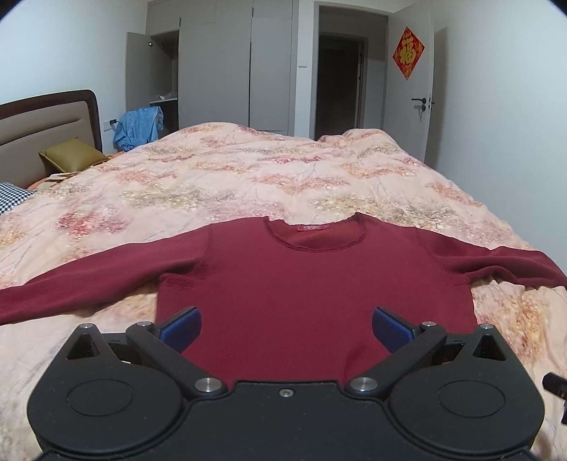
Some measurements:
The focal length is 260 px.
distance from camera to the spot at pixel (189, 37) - 2.12 m
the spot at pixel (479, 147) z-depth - 1.62 m
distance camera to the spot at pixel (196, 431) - 0.04 m
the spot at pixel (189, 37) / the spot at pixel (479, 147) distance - 3.07 m
